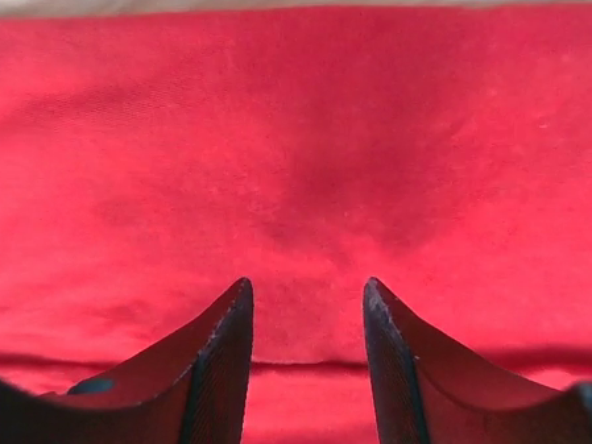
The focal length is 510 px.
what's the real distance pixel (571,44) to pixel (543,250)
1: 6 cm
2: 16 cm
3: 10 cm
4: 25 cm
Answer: 1
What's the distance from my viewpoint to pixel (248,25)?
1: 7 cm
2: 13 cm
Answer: 2
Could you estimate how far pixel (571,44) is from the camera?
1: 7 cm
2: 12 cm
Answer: 2
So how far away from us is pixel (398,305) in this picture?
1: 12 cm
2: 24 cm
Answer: 1
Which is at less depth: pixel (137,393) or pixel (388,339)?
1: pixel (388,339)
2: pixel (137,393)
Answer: 2
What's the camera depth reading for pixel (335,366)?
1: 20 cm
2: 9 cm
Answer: 1
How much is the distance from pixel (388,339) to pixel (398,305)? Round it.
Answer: 2 cm
